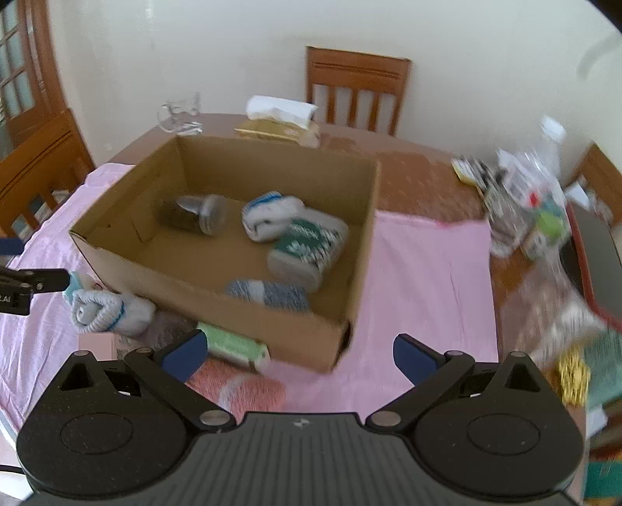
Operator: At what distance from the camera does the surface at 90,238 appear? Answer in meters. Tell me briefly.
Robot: About 0.258 m.
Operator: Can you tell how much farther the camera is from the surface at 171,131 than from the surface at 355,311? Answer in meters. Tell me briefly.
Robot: The surface at 171,131 is 0.402 m farther back.
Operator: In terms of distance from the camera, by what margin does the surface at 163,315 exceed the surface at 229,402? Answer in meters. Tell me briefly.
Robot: The surface at 163,315 is 0.057 m farther back.
